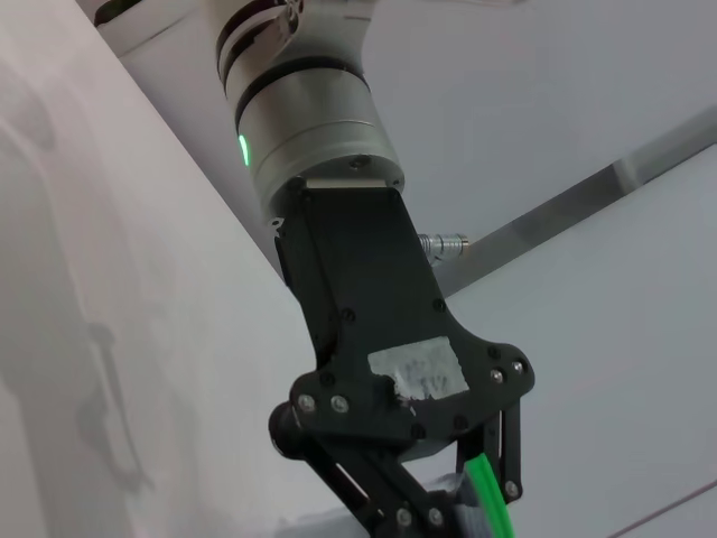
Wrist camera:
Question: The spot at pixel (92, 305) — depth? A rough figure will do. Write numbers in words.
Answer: Thirty-two centimetres

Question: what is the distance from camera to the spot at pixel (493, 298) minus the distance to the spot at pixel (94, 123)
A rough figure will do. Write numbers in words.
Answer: Fifty-six centimetres

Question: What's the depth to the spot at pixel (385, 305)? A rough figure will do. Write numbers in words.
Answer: Twenty-one centimetres

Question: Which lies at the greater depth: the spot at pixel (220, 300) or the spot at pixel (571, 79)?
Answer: The spot at pixel (571, 79)

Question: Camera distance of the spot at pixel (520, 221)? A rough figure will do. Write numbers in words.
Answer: One hundred three centimetres

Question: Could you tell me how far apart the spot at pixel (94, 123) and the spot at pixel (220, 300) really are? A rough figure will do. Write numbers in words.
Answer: Fourteen centimetres

